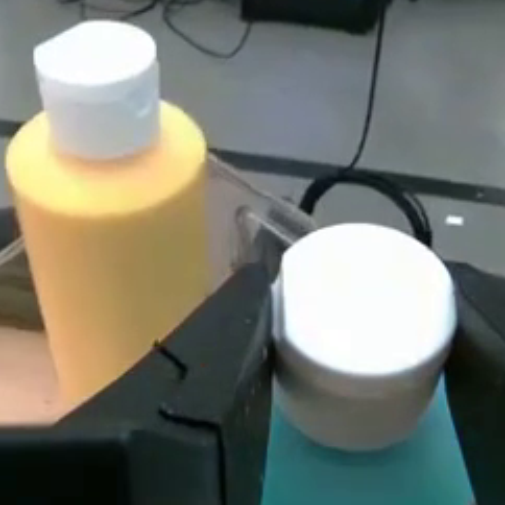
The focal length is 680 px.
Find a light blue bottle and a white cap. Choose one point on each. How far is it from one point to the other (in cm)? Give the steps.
Light blue bottle: pixel (364, 487), depth ~ 10.1 cm
White cap: pixel (97, 63), depth ~ 15.2 cm
Difference across the image ~ 9.0 cm
Depth difference = 15.2 - 10.1 = 5.1 cm
Total distance = sqrt(difference across the image**2 + depth difference**2) = sqrt(9.0**2 + 5.1**2) = 10.3 cm
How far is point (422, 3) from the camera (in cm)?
246.0
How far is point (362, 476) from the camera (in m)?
0.101
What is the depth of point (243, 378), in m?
0.072
